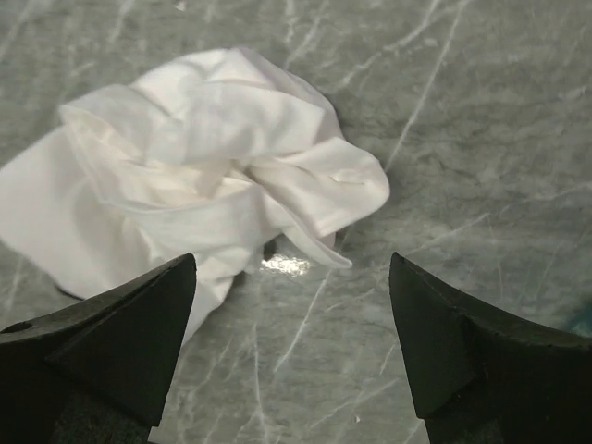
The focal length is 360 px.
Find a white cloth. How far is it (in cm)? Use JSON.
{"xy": [215, 156], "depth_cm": 22.1}
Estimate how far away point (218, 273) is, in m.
0.278
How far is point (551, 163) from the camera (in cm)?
25.9
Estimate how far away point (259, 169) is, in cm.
25.9
